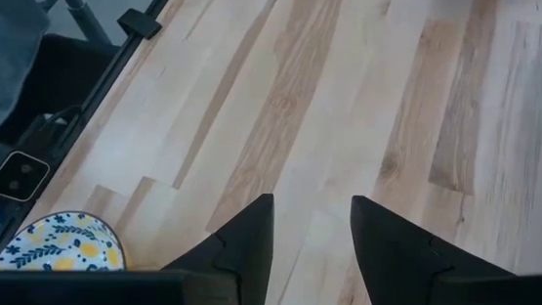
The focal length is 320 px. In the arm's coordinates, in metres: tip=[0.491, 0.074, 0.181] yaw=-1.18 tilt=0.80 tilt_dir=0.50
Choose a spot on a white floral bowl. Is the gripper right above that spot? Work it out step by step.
White floral bowl: pixel (69, 242)
Spot straight below the gripper: (321, 262)
Error right in the picture: about -0.221 m
Error up in the picture: about 0.014 m
Picture right, in the arm's axes = (cos(yaw), sin(yaw)) = (cos(-1.18), sin(-1.18)) = (0.381, -0.925)
Picture up, in the arm's axes = (-sin(yaw), cos(yaw)) = (0.925, 0.381)
Move = error right * picture right + error up * picture up = -0.221 * (0.381, -0.925) + 0.014 * (0.925, 0.381) = (-0.071, 0.210) m
Goal = tip + move = (0.491, 0.074) + (-0.071, 0.210) = (0.420, 0.284) m
Distance to move = sqrt((-0.071)^2 + 0.210^2) = 0.222 m
Lined up (within 0.02 m)? 0.222 >= 0.02, so no
